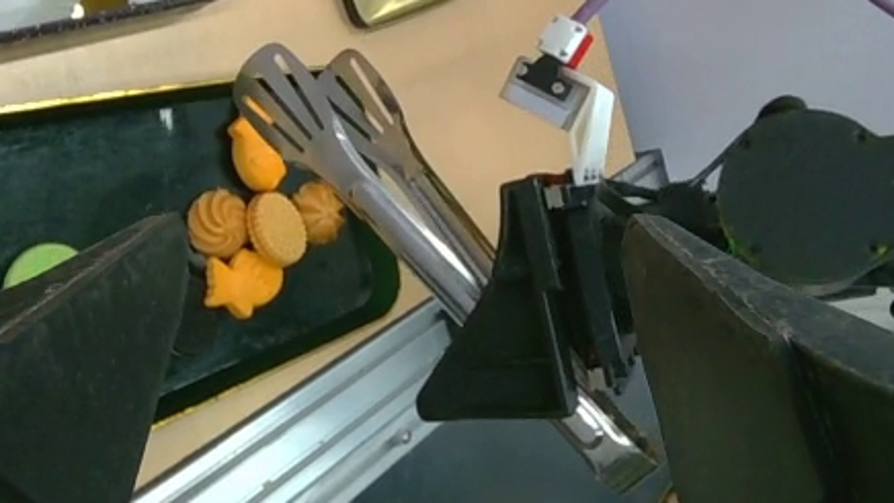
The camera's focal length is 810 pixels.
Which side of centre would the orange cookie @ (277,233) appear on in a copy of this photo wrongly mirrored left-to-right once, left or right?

Right

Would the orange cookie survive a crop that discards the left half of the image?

No

